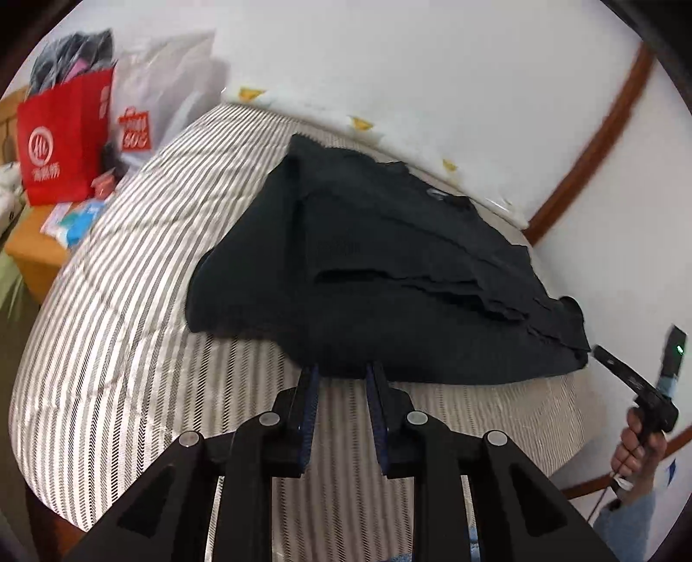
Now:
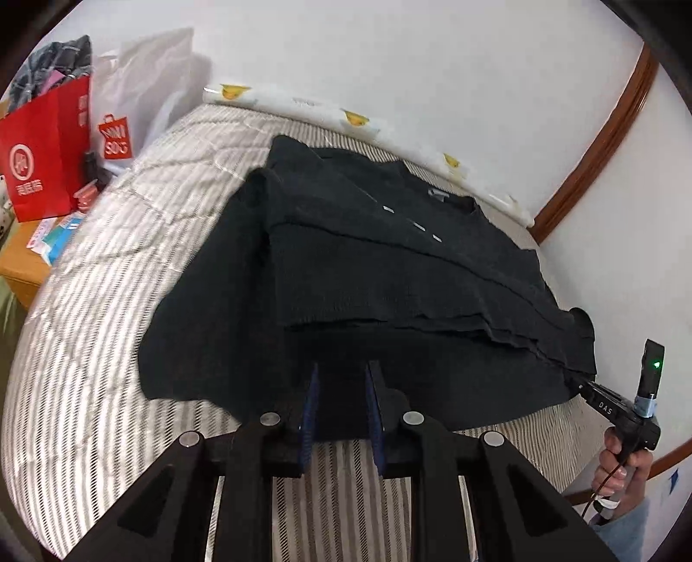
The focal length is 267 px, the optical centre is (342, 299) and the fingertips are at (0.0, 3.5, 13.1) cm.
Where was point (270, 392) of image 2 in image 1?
[300, 335]
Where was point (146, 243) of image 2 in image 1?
[181, 216]
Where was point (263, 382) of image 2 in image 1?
[291, 329]
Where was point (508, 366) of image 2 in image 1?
[501, 335]
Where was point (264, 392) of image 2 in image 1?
[293, 336]
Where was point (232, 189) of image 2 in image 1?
[257, 177]
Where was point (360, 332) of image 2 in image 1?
[374, 287]
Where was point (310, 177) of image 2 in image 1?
[330, 166]
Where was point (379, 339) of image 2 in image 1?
[389, 297]
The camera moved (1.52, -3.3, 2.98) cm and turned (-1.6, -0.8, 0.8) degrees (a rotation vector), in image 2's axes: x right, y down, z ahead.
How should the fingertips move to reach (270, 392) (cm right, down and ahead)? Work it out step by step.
Same point in image 1: (300, 335)
Lens distortion: too large to triangulate
Depth ≈ 13.7 cm
Right of the camera ≈ -3.9 cm
Down from the camera ≈ 5.1 cm
From the fingertips = (right, down, depth) − fingertips = (-3.9, 5.1, 13.7) − (0.0, 3.5, 13.1) = (-3.9, 1.6, 0.6) cm
Between the fingers? maybe
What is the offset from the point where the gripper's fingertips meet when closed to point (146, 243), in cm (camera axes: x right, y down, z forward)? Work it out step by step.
Same point in image 1: (181, 216)
Lens distortion: too large to triangulate
Depth ≈ 16.4 cm
Right of the camera ≈ -15.3 cm
Down from the camera ≈ -4.3 cm
From the fingertips = (right, down, depth) − fingertips = (-15.3, -4.3, 16.4) − (0.0, 3.5, 13.1) = (-15.3, -7.8, 3.3) cm
Between the fingers? no
